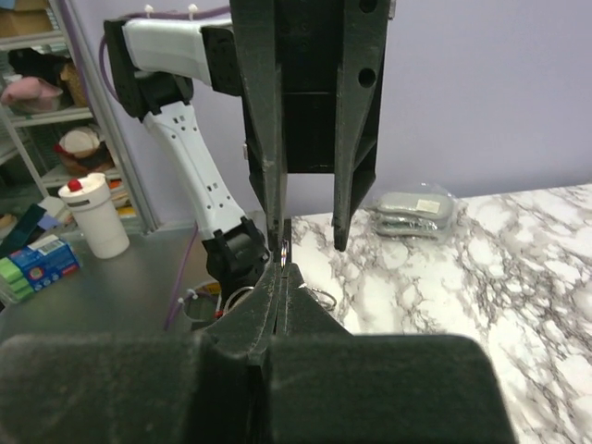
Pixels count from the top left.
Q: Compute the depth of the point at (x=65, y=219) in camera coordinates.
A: Around 205.1 cm.
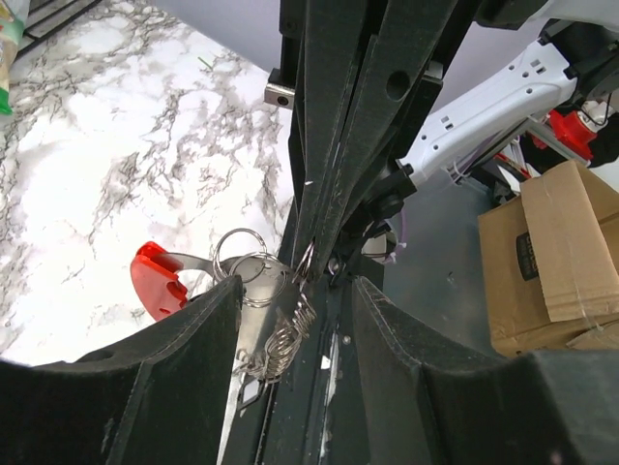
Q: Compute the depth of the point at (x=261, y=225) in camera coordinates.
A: Around 50.1 cm.
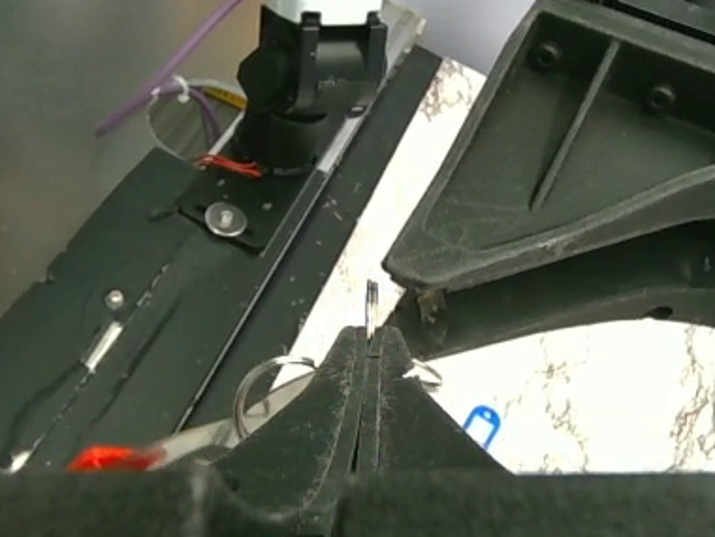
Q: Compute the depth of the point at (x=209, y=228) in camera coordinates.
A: Around 53.7 cm.
